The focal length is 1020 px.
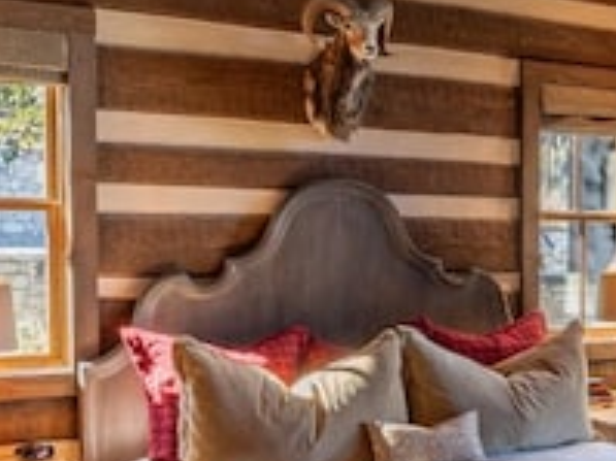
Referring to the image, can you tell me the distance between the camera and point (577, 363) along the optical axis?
3889 mm

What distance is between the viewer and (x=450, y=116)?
467 centimetres

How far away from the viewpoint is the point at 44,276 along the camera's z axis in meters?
4.17

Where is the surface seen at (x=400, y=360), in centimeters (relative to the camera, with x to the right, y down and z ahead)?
(34, 47, 372)

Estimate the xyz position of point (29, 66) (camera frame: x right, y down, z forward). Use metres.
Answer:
(-0.97, -0.59, 4.05)

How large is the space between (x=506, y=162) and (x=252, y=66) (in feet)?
4.13

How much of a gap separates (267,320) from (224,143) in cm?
73

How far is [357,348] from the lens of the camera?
14.1ft

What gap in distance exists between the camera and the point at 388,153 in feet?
15.0

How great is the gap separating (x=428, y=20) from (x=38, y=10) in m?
1.60

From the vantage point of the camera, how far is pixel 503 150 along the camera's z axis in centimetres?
477

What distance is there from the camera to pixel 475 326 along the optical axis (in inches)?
178

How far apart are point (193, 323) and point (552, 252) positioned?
183 centimetres

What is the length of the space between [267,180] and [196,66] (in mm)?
528

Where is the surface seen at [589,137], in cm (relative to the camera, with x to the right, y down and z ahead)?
(142, -47, 502)

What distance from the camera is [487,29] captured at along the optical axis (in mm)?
4734

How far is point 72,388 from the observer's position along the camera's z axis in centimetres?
409

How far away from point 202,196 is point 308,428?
1.26m
